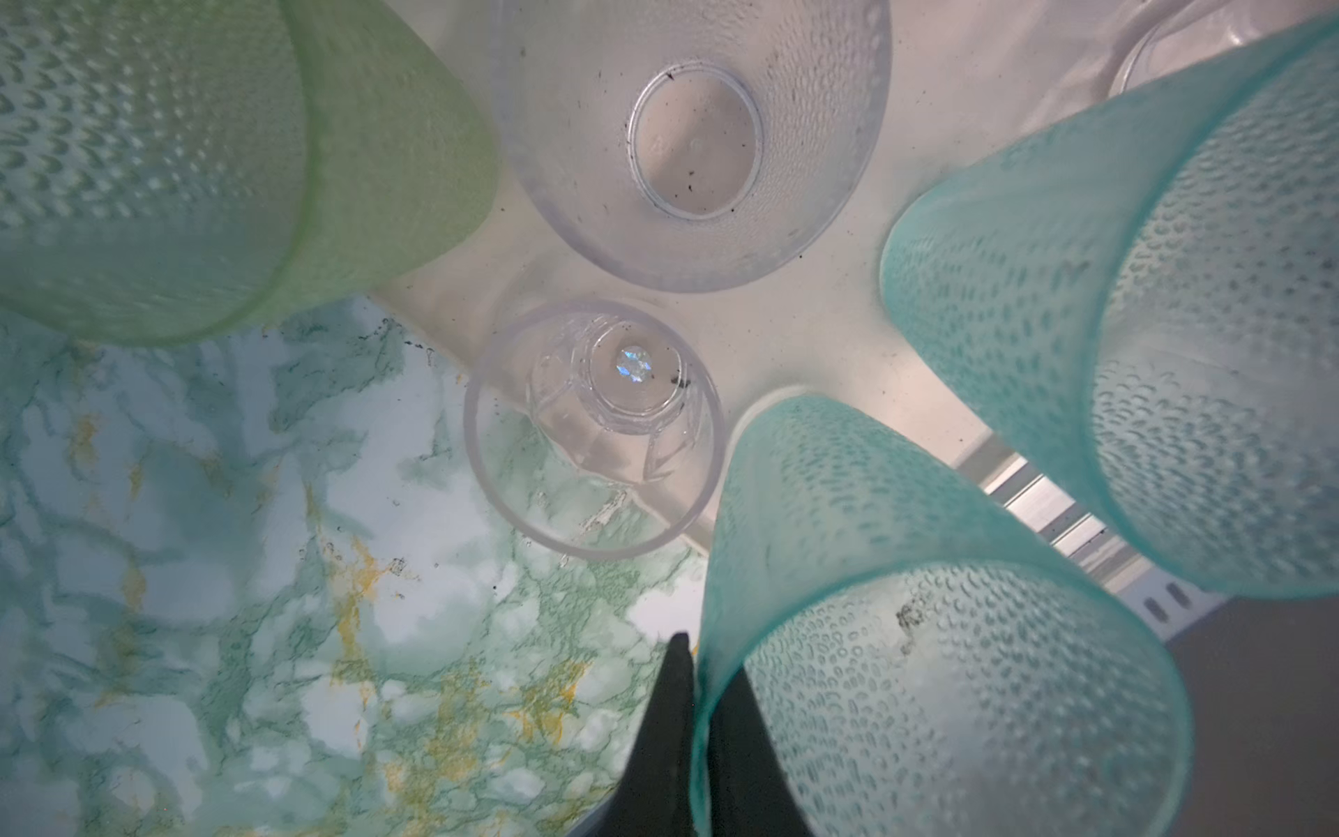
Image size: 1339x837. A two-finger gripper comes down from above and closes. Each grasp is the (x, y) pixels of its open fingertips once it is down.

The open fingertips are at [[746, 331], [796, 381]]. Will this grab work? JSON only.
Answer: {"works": false, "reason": "misses"}

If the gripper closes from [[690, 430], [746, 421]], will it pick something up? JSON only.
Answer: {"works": true}

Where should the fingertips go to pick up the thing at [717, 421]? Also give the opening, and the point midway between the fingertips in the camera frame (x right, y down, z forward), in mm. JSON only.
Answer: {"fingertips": [[685, 398], [734, 444]], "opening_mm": 26, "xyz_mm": [5, 12, 185]}

